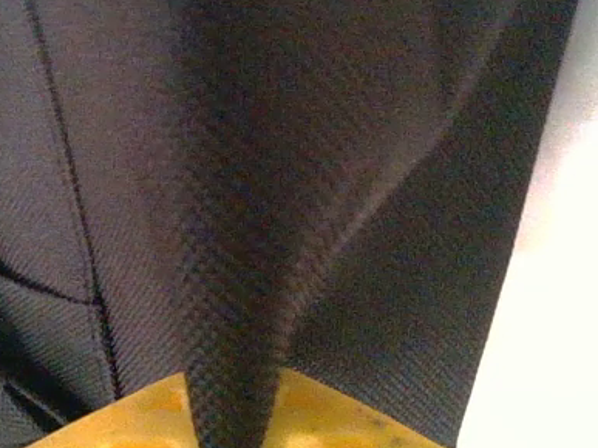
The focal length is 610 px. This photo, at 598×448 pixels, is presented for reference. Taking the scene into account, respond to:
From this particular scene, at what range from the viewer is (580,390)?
143mm

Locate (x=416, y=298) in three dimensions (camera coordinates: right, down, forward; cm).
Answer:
(2.2, 1.4, 12.2)

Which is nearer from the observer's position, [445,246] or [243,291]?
[243,291]

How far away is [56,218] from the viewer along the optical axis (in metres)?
0.134

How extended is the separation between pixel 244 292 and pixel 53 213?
8.0 cm

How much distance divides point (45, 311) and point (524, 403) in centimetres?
11.7

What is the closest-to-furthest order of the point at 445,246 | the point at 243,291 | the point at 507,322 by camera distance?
the point at 243,291
the point at 445,246
the point at 507,322

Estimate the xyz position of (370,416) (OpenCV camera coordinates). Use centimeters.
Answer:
(0.8, 2.4, 7.8)

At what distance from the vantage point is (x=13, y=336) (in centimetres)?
15.5

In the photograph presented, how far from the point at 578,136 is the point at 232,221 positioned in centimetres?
8.4

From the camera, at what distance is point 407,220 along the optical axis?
116 millimetres

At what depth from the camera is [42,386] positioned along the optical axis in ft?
0.510

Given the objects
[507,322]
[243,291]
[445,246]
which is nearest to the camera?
[243,291]

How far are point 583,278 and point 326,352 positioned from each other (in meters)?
0.059

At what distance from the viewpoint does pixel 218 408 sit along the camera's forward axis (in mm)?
72

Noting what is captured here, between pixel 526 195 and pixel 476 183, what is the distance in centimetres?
1.4

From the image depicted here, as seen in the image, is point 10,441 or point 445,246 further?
point 10,441

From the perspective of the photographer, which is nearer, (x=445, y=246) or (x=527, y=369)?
(x=445, y=246)

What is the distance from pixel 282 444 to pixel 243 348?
12 millimetres

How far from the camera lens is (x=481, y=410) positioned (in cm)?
16.3

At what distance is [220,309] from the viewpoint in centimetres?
7.1

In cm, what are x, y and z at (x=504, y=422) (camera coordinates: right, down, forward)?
(5.0, 4.8, 15.9)

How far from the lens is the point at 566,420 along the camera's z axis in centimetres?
14.7
